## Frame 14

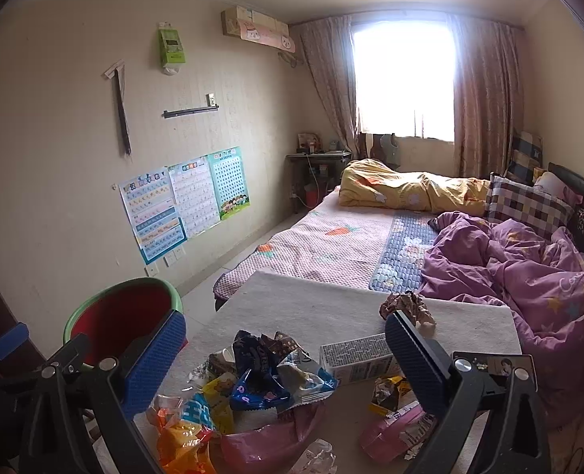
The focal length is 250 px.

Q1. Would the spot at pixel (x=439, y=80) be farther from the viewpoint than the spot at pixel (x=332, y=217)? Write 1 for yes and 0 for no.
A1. 1

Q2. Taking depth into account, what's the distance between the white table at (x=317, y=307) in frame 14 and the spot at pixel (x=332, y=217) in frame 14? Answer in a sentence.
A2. Taking depth into account, the white table at (x=317, y=307) in frame 14 and the spot at pixel (x=332, y=217) in frame 14 are 1.2 metres apart.

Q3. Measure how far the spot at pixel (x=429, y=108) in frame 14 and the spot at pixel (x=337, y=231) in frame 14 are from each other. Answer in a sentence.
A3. The vector from the spot at pixel (x=429, y=108) in frame 14 to the spot at pixel (x=337, y=231) in frame 14 has a length of 2.0 metres.

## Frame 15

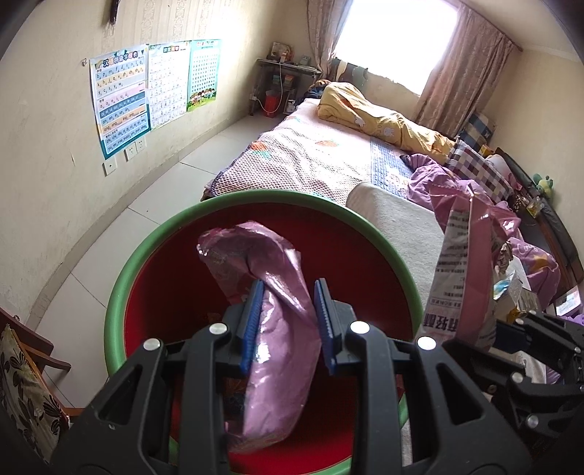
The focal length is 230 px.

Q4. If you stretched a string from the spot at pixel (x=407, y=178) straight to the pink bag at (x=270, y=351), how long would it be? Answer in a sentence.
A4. The vector from the spot at pixel (x=407, y=178) to the pink bag at (x=270, y=351) has a length of 1.4 metres.

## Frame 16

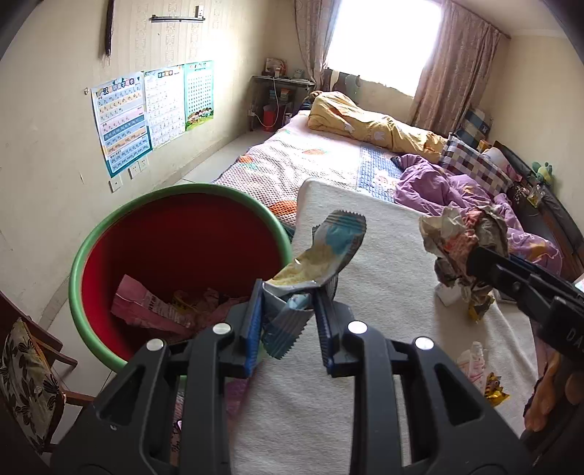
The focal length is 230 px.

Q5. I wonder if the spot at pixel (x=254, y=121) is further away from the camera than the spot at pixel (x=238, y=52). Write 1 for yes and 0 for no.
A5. 1

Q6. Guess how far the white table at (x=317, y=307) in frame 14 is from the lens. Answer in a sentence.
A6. The white table at (x=317, y=307) in frame 14 is at a depth of 0.4 metres.

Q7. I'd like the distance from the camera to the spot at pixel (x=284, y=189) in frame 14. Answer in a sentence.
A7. From where the picture was taken, the spot at pixel (x=284, y=189) in frame 14 is about 2.8 metres away.

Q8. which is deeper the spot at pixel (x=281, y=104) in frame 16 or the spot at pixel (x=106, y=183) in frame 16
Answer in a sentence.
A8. Given the spot at pixel (x=281, y=104) in frame 16 and the spot at pixel (x=106, y=183) in frame 16, the farther one from the lens is the spot at pixel (x=281, y=104) in frame 16.

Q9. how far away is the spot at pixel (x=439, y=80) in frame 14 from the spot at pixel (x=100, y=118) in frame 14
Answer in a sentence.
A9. The vector from the spot at pixel (x=100, y=118) in frame 14 to the spot at pixel (x=439, y=80) in frame 14 has a length of 3.0 metres.

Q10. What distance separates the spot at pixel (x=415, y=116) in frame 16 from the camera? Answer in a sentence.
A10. The z-distance from the camera to the spot at pixel (x=415, y=116) in frame 16 is 2.2 metres.

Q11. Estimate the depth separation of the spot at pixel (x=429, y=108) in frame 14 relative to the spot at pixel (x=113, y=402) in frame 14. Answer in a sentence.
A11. From the camera, the spot at pixel (x=429, y=108) in frame 14 is more distant than the spot at pixel (x=113, y=402) in frame 14 by 2.1 metres.

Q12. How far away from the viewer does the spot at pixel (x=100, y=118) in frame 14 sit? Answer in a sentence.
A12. From the lens, the spot at pixel (x=100, y=118) in frame 14 is about 1.0 metres away.

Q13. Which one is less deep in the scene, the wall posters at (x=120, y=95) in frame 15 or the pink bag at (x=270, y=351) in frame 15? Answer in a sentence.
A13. Out of the wall posters at (x=120, y=95) in frame 15 and the pink bag at (x=270, y=351) in frame 15, closest to the camera is the pink bag.

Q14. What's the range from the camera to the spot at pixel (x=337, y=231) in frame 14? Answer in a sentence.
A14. The spot at pixel (x=337, y=231) in frame 14 is at a depth of 1.4 metres.

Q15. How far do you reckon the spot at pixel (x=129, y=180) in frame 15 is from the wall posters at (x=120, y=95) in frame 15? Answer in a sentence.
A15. The Euclidean distance from the spot at pixel (x=129, y=180) in frame 15 to the wall posters at (x=120, y=95) in frame 15 measures 0.5 metres.

